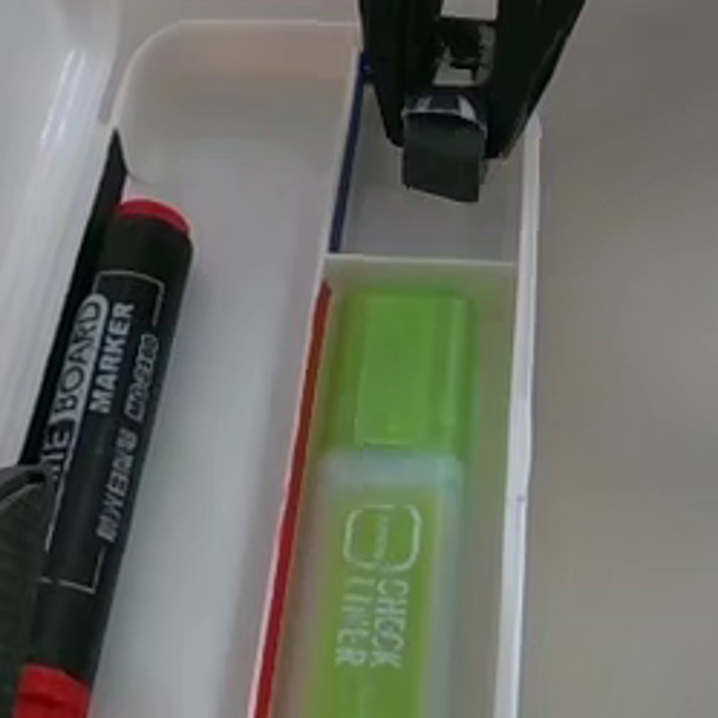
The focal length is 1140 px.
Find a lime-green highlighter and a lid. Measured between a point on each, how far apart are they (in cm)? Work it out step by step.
Lime-green highlighter: pixel (379, 537), depth ≈ 18.2 cm
Lid: pixel (405, 335), depth ≈ 19.7 cm
Offset in the image plane ≈ 3.4 cm
Depth offset = 19.7 - 18.2 = 1.5 cm
Total distance = √(offset in the image plane² + depth offset²) = √(3.4² + 1.5²) = 3.7 cm
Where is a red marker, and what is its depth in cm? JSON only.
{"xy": [111, 379], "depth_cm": 18.9}
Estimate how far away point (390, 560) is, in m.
0.180
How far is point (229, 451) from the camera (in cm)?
20.6
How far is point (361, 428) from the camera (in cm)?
19.1
